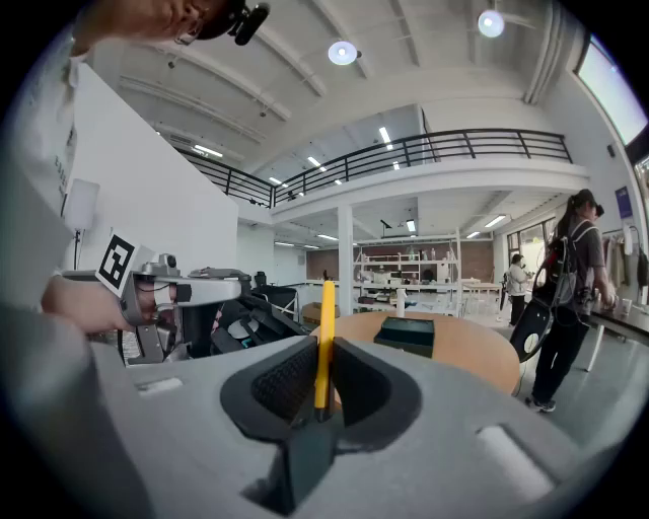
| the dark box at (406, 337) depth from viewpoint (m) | 0.61 |
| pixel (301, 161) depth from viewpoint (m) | 5.99 |
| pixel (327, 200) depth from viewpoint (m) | 3.20 |
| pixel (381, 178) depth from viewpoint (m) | 2.52 |
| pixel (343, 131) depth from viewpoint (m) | 4.40 |
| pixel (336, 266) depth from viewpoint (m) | 6.50 |
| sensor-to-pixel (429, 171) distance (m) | 2.06 |
